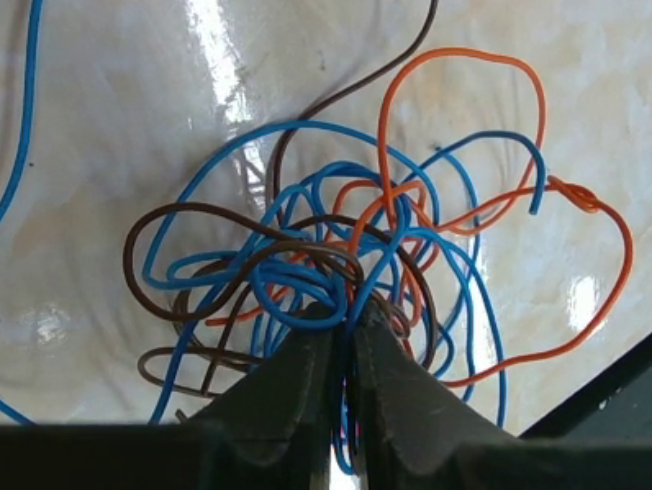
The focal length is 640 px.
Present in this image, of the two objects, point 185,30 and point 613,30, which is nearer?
point 185,30

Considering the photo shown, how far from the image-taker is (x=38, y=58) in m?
0.137

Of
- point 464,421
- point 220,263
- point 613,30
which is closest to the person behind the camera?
point 464,421

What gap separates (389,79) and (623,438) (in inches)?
10.59

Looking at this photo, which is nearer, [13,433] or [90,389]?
[13,433]

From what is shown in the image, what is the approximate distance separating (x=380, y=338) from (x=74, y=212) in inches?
3.19

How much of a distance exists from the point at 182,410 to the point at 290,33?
110 mm

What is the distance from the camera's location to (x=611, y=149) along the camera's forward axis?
10.22 inches

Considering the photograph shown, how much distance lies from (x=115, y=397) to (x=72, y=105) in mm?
78

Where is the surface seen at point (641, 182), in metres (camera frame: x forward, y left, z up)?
(0.279, -0.140, 0.028)

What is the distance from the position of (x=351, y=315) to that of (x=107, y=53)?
8.0cm

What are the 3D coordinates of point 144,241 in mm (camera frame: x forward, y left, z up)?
(164, 46, 1)

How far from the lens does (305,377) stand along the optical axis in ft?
0.322

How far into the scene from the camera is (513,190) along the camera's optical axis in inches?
9.22

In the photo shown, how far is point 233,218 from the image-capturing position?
16.5 cm

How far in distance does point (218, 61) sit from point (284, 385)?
0.309 ft

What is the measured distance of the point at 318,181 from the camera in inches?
7.19

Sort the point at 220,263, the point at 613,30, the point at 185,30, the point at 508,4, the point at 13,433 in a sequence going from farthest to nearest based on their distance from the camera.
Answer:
the point at 613,30 > the point at 508,4 > the point at 220,263 > the point at 185,30 > the point at 13,433

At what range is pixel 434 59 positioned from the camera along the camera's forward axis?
0.194 meters

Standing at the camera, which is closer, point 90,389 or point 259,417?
point 259,417

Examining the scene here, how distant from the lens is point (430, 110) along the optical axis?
0.657 ft

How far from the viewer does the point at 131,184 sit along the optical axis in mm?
157

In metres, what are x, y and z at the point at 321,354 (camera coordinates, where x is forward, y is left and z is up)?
(0.110, 0.001, -0.019)
